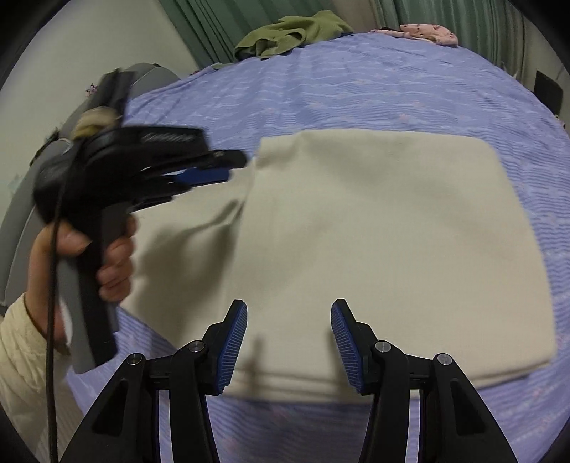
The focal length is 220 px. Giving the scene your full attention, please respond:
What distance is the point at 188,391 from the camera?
0.053m

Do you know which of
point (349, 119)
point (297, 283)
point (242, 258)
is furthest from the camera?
point (349, 119)

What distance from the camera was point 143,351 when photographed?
0.220 metres

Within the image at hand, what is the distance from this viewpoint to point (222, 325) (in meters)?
0.095

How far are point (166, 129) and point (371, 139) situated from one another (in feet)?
0.602

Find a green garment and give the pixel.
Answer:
[295, 32]

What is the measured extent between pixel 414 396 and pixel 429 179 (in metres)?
0.191

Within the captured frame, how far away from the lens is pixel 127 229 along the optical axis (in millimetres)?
123

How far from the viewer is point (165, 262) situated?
0.799 feet

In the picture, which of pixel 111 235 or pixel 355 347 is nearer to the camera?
pixel 355 347

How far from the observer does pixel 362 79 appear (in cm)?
32.8

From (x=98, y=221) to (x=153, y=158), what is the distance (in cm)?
5.5

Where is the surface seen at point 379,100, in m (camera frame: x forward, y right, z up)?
(0.278, 0.149, 0.235)

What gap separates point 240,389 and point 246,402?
21 millimetres

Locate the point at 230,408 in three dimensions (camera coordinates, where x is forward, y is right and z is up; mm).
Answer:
(156, -52, -149)

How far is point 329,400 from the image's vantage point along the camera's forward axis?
0.130 meters

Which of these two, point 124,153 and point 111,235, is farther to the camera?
point 111,235

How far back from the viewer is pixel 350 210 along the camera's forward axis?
0.196 m
